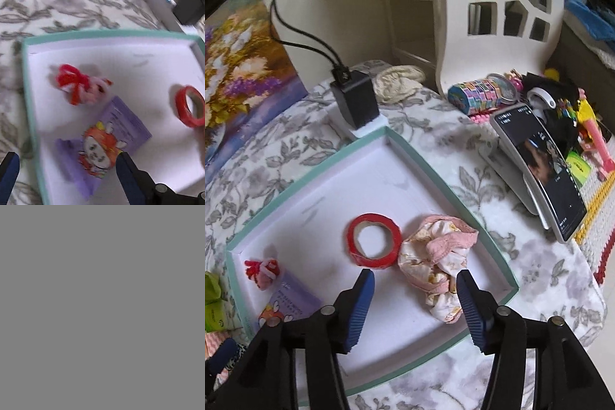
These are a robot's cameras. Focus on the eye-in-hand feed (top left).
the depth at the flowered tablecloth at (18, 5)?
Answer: 22.0 cm.
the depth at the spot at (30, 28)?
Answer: 20.8 cm.
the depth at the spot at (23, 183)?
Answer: 14.5 cm.
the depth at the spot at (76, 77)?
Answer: 17.2 cm.
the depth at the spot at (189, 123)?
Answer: 20.6 cm.
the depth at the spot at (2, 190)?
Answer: 6.7 cm.
